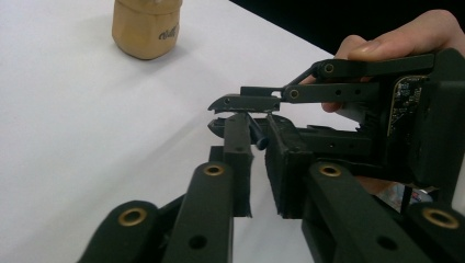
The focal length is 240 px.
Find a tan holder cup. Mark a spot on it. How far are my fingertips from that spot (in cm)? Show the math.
Where the fingertips would meet: pixel (253, 135), depth ≈ 11.2 cm
Tan holder cup: pixel (146, 19), depth ≈ 26.5 cm
Forward = object depth - fingertip depth = 26.5 - 11.2 = 15.3 cm
Right of the fingertips ≈ -10.6 cm
Down from the fingertips ≈ -12.8 cm
Total distance = sqrt(forward^2 + right^2 + down^2) = sqrt(15.3^2 + (-10.6)^2 + (-12.8)^2) = 22.6 cm
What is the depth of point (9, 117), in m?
0.204
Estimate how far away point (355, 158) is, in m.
0.134
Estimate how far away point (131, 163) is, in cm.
20.8
